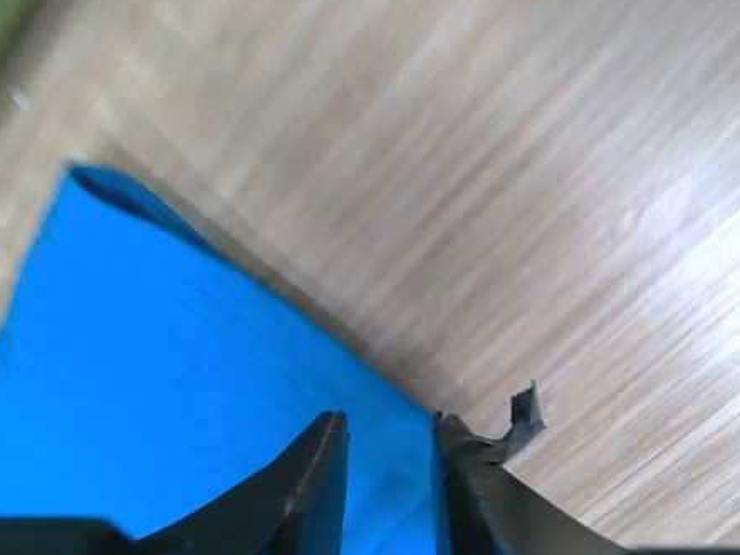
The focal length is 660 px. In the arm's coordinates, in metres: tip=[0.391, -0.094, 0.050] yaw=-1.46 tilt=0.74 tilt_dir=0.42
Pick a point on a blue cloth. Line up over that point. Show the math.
Blue cloth: at (140, 356)
Spot straight below the gripper: (424, 392)
Error right in the picture ≈ -0.088 m
Error up in the picture ≈ 0.007 m
Picture right, in the arm's axes = (cos(yaw), sin(yaw)) = (cos(-1.46), sin(-1.46)) = (0.111, -0.994)
Picture up, in the arm's axes = (-sin(yaw), cos(yaw)) = (0.994, 0.111)
Move = error right · picture right + error up · picture up = -0.088 · (0.111, -0.994) + 0.007 · (0.994, 0.111) = (-0.003, 0.088) m
Target = tip + move = (0.391, -0.094) + (-0.003, 0.088) = (0.388, -0.006) m
Distance to move = √((-0.003)² + 0.088²) = 0.088 m
Lined up already (within 0.02 m)? 0.088 ≥ 0.02, so no
